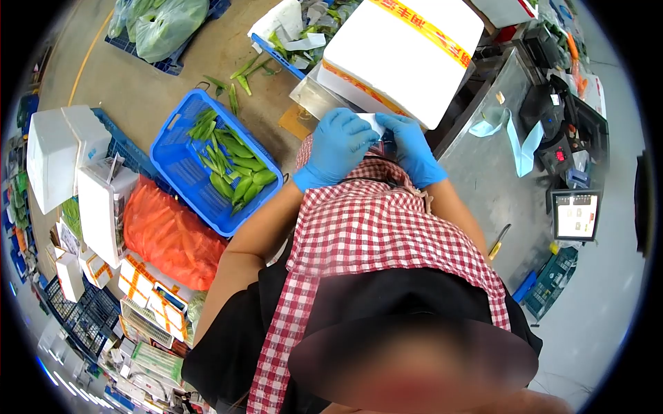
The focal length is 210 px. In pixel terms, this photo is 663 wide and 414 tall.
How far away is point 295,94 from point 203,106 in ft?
2.259

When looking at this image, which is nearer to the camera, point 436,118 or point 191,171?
point 436,118

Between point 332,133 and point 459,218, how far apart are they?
24.0 centimetres

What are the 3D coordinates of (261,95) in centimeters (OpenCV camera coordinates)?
(-39.7, -66.6, 112.2)

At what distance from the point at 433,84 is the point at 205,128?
49.25 inches

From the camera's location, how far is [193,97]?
0.802m

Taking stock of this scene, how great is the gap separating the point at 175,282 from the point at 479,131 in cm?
190.7

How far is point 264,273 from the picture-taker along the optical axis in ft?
0.581

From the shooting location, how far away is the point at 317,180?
1.019 feet

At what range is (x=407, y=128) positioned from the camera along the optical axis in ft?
0.998

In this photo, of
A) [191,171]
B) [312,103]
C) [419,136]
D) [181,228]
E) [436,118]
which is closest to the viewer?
[419,136]

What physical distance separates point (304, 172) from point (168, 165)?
109.3 cm

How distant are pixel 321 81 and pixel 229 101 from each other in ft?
2.584

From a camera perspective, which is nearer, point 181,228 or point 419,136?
point 419,136

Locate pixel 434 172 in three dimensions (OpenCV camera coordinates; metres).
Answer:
(0.162, -0.049, 0.289)

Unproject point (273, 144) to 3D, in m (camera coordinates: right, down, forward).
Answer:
(-0.331, -0.374, 1.242)

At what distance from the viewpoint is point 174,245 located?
0.929 meters

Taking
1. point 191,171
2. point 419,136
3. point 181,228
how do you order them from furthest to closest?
point 191,171, point 181,228, point 419,136

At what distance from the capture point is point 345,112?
29.2 centimetres

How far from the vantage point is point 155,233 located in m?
0.905

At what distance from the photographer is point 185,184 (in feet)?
3.309

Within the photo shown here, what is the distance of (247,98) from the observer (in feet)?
3.664
